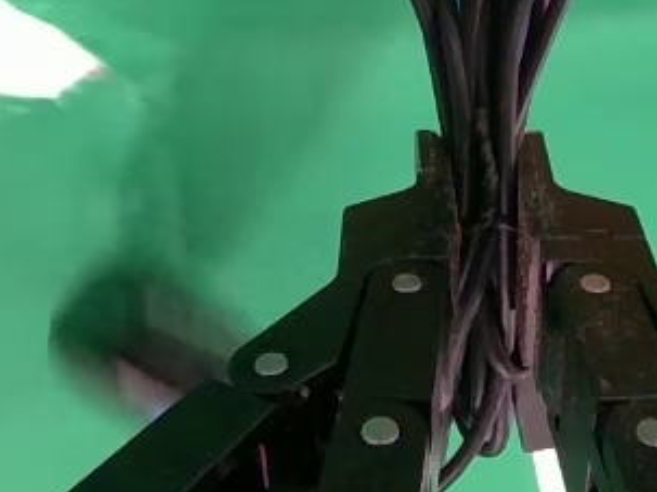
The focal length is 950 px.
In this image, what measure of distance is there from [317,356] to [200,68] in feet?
0.78

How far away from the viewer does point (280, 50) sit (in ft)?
1.10

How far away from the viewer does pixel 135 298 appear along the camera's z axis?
347 millimetres

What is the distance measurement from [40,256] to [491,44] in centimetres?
22.5

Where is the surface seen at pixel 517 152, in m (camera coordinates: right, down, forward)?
(0.030, -0.015, 0.148)

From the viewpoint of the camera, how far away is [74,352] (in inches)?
13.58

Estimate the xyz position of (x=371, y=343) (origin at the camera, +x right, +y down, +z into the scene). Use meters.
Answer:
(0.005, 0.010, 0.105)

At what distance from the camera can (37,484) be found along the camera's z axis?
1.167 ft

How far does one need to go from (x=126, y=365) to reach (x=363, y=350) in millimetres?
262

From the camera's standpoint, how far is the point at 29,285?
0.33 metres

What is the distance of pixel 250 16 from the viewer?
328 mm

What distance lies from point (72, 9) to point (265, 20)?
0.211ft

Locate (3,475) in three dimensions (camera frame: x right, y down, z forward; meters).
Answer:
(-0.112, 0.079, 0.350)

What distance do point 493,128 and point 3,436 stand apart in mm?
256

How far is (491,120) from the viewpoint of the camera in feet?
0.48

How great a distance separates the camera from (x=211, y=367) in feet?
1.20

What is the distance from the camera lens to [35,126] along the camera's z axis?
0.32m
